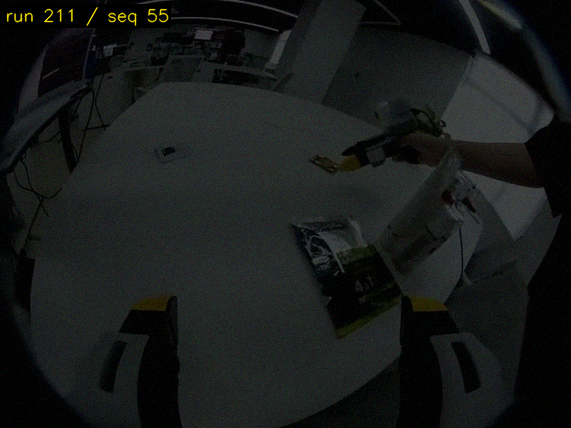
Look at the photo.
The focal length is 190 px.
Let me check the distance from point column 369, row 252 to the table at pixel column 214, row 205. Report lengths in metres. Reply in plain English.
It's about 0.220 m.
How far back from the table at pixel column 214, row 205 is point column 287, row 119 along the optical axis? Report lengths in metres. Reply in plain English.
Roughly 0.341 m.
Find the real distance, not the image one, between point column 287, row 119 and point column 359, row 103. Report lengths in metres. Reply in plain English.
Estimated: 2.943 m.
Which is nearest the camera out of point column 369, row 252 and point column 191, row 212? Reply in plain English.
The closer one is point column 191, row 212.
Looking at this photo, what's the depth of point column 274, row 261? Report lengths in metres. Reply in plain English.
Depth: 0.203 m.
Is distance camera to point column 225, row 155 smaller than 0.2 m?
no
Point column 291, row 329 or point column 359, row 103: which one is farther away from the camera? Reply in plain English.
My answer is point column 359, row 103.
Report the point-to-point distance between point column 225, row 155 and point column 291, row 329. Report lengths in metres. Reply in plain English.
About 0.290 m.
